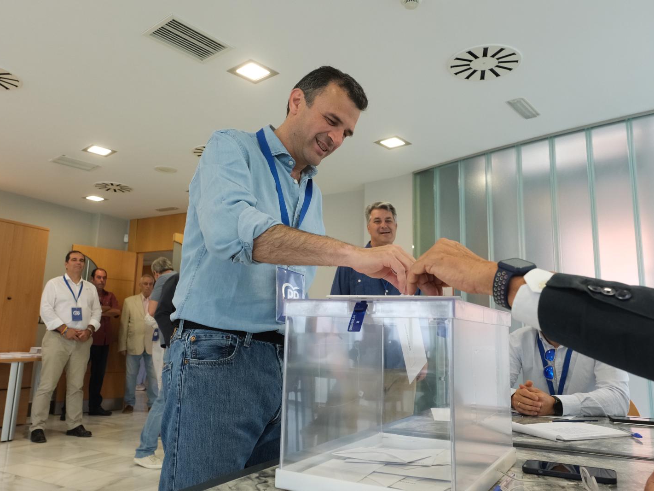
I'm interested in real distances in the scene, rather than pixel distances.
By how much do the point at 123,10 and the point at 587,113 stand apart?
3604 mm

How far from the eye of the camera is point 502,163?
5.03 meters

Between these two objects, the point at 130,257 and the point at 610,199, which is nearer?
the point at 610,199

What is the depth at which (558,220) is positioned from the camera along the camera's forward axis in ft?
15.2

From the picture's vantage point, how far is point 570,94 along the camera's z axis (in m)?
3.82

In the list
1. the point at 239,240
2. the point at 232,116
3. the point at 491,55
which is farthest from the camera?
the point at 232,116

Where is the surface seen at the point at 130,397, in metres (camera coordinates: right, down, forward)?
(-2.49, 1.93, 6.37)

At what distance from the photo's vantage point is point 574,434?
1.22 metres

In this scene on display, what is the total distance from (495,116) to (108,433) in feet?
15.2

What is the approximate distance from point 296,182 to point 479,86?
2850mm

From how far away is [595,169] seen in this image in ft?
14.6

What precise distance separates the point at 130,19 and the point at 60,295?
302 centimetres

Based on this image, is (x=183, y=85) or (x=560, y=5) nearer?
(x=560, y=5)

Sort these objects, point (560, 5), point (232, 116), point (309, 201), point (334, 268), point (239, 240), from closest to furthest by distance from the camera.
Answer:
point (239, 240) → point (309, 201) → point (560, 5) → point (232, 116) → point (334, 268)

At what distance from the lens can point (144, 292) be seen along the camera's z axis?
6445 millimetres

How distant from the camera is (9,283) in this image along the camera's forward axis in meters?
5.20

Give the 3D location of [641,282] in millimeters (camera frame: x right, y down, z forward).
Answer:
(2586, 300, 4069)

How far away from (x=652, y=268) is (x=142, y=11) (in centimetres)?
420

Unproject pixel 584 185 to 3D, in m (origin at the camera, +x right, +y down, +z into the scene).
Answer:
(2.34, -0.54, 4.50)

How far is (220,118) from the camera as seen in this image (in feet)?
14.2

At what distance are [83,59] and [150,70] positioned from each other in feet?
1.41

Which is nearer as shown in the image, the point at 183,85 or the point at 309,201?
the point at 309,201

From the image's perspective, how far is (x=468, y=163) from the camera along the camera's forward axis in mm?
5296
